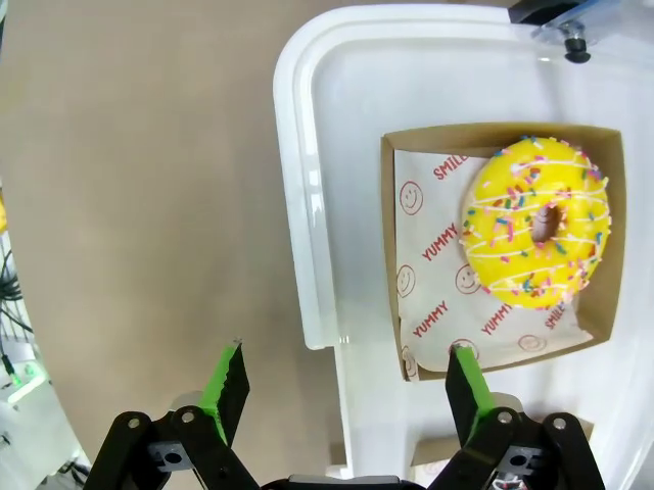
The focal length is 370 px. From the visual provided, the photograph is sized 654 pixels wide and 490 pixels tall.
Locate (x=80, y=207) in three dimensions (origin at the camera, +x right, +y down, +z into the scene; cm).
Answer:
(-17.3, -3.2, 21.9)

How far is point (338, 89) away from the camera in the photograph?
0.181m

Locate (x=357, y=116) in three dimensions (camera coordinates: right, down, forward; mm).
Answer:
(15, -71, 186)

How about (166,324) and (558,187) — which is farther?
(166,324)

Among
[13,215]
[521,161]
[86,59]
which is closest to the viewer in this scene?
[521,161]

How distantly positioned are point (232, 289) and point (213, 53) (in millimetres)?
145

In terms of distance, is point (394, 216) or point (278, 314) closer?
point (394, 216)

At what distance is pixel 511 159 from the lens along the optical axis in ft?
0.541

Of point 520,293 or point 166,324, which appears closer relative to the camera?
point 520,293

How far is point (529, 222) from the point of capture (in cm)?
16.9

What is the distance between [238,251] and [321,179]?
0.233ft

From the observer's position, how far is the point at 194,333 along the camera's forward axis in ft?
0.778

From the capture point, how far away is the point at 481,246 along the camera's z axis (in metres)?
0.177

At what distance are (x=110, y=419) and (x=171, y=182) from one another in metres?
0.219

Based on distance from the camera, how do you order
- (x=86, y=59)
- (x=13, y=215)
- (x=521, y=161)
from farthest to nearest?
1. (x=13, y=215)
2. (x=86, y=59)
3. (x=521, y=161)

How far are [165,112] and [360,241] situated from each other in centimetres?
14.1

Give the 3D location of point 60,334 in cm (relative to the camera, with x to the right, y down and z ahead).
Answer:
(-22.1, 6.7, 24.7)

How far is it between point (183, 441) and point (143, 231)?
0.170 meters

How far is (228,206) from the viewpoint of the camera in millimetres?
213

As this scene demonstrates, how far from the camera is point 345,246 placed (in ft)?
0.671

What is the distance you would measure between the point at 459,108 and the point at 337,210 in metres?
0.087

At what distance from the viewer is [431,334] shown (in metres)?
0.212

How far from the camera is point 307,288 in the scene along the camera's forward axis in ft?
0.644
